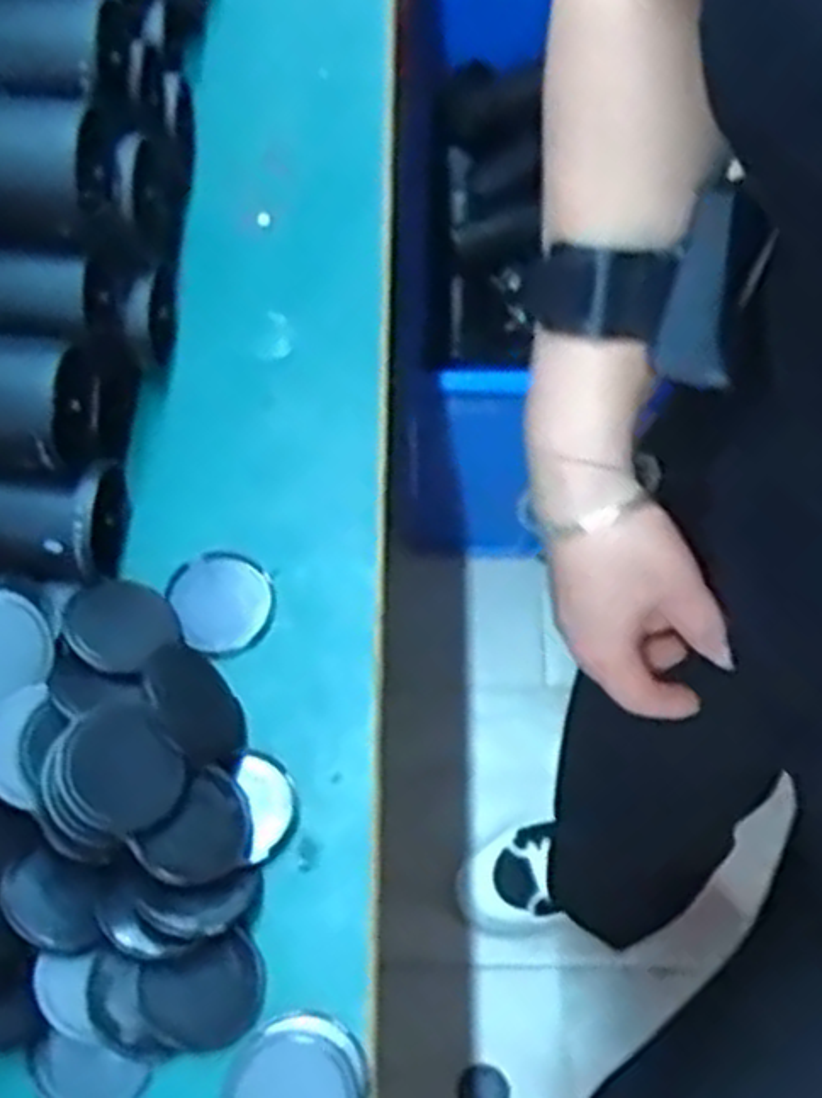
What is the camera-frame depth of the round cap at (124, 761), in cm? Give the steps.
Opposite edges: (124, 703), (124, 837)
Physical size parallel to the image plane ≈ 5.4 cm
Size in pixels = 837 - 703 = 134 px
Focal length ≈ 1130 px
Distance from the camera = focal length * physical size / size in pixels = 1130 * 5.4 / 134 = 45.5 cm
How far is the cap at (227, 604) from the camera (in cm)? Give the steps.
Opposite edges: (165, 595), (275, 596)
Physical size parallel to the image plane ≈ 5.1 cm
Size in pixels = sqrt((275 - 165)^2 + (596 - 595)^2) = 110 px
Distance from the camera = focal length * physical size / size in pixels = 1130 * 5.1 / 110 = 52.4 cm
